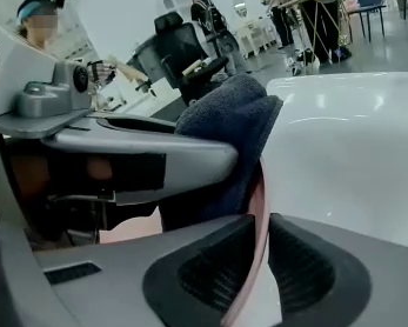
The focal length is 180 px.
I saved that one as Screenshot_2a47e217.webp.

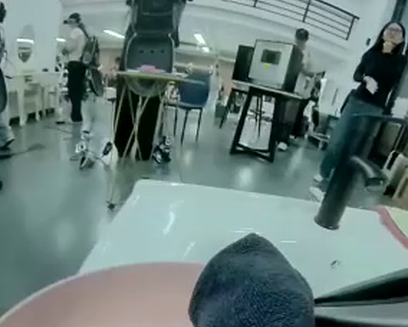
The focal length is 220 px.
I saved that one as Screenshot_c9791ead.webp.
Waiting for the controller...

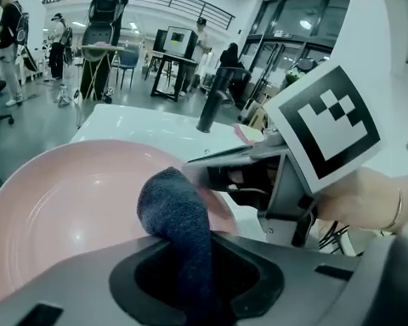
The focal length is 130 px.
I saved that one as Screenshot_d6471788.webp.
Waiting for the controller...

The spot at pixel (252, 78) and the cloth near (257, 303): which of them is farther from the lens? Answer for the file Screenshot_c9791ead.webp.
The spot at pixel (252, 78)
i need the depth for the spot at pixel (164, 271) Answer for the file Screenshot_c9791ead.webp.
16.7 cm
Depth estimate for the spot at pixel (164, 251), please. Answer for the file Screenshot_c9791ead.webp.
23.7 cm
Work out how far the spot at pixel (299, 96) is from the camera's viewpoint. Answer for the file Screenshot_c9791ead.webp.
215.0 cm
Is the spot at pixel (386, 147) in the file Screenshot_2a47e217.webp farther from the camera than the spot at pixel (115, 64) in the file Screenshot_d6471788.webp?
Nope
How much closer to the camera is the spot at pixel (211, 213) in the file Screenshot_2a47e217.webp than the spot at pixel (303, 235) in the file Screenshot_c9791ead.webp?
15.6 cm
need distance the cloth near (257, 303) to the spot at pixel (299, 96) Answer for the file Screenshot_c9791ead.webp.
239.0 cm
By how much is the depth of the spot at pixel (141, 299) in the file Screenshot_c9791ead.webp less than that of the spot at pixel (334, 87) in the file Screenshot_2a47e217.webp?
2.8 cm
